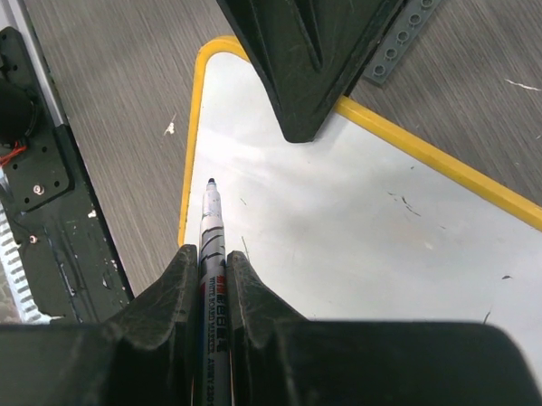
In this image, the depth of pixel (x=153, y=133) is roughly 37.3 centimeters.
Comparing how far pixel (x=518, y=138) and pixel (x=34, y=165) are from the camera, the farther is pixel (x=34, y=165).
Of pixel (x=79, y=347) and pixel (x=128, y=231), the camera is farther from pixel (x=128, y=231).
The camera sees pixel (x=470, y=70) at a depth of 33.6 centimeters.
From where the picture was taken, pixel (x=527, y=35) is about 33.1 centimeters away.
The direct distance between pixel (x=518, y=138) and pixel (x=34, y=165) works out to 43.9 centimeters.
